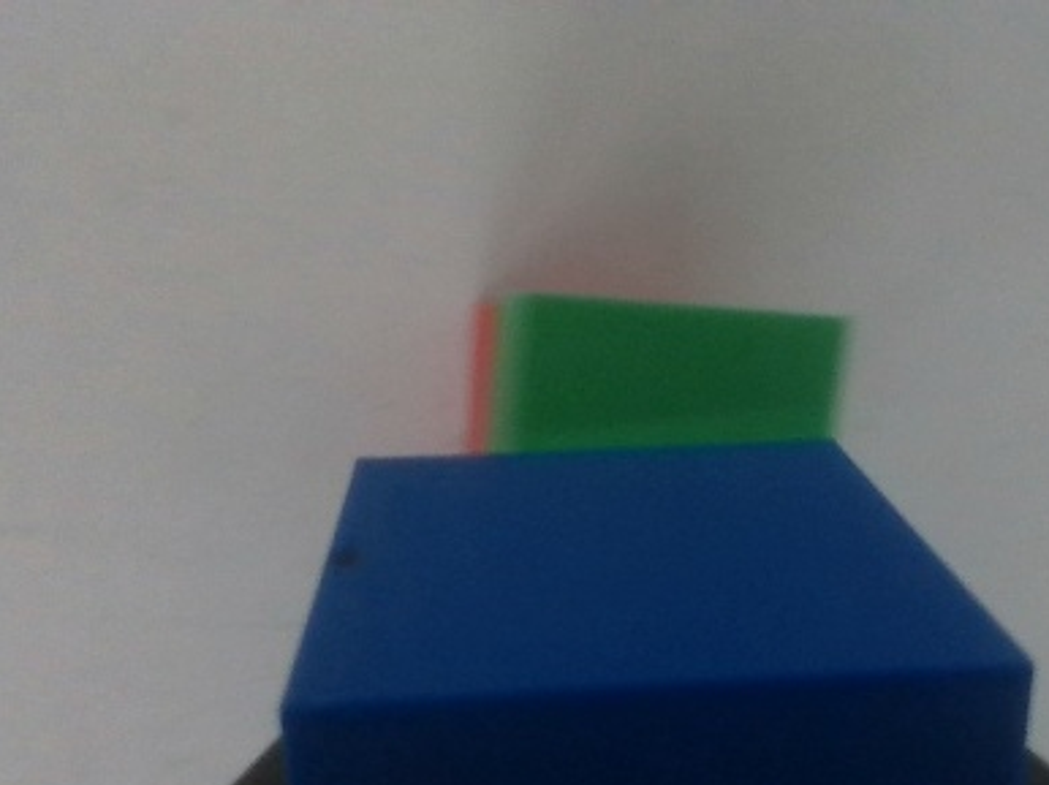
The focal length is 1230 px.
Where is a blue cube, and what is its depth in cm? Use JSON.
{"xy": [656, 707], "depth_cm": 9.9}
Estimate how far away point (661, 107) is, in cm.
27.5
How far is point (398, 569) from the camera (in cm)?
12.4
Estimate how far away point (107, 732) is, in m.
0.266
